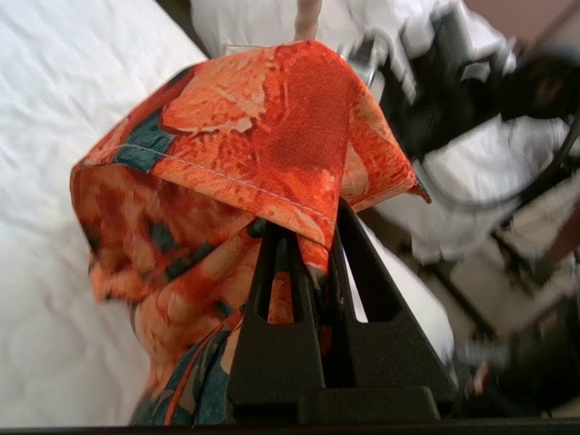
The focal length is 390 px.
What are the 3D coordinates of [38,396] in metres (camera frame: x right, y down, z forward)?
(-0.246, 0.175, 0.367)

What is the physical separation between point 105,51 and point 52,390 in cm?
55.7

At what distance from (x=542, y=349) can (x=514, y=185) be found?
77.7 cm

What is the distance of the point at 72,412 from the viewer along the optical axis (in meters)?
0.372

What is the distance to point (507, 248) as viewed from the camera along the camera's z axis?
1.764 m

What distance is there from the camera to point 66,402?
0.374 metres

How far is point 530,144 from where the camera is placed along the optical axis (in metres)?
1.280

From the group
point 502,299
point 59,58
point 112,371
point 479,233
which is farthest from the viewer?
point 502,299

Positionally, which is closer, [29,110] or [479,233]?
[29,110]

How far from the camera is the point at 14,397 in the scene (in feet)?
1.174

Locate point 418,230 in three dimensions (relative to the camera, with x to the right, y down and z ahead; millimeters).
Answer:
(380, 39, 1174)

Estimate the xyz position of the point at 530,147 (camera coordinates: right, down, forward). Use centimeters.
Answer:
(75.6, -22.0, 126.3)

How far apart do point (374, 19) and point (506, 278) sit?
1.230 meters

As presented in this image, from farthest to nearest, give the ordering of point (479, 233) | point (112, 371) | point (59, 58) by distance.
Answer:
point (479, 233)
point (59, 58)
point (112, 371)

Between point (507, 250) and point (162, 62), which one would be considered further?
point (507, 250)

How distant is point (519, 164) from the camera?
3.911 feet

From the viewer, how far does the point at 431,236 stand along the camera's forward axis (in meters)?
1.154

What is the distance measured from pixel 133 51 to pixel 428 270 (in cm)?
127.4

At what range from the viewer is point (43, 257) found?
0.438 meters

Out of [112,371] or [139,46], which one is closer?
[112,371]

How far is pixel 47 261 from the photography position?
0.437 meters

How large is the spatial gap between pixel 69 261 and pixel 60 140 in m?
0.189

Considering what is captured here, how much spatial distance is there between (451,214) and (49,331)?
97.3cm
